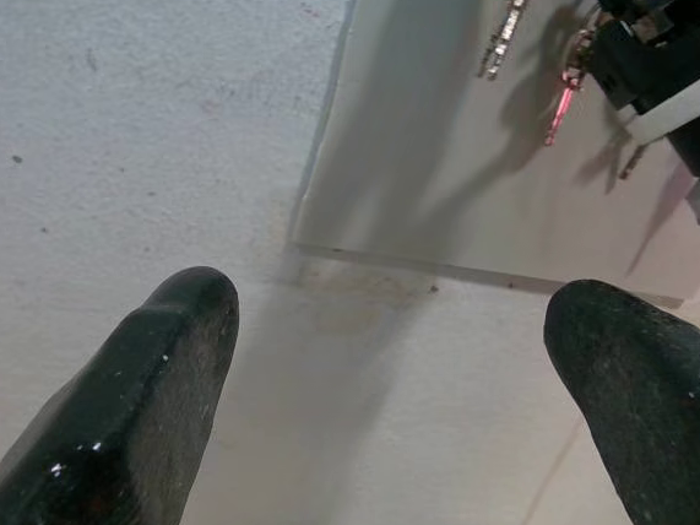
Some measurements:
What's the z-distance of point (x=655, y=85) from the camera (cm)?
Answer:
16.6 centimetres.
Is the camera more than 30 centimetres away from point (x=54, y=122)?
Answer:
No.
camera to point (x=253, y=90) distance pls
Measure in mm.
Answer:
214 millimetres.
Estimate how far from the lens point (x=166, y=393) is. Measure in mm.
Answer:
64 millimetres.
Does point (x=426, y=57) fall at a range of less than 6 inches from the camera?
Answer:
No.
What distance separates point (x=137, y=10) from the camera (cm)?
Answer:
18.9 centimetres.
